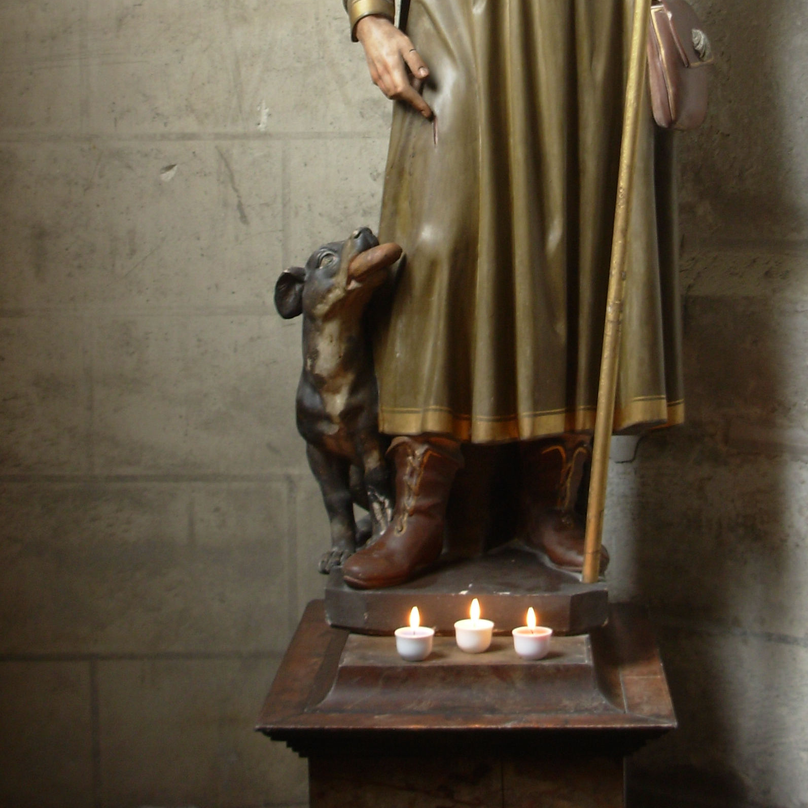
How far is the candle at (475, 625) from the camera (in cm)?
285.0
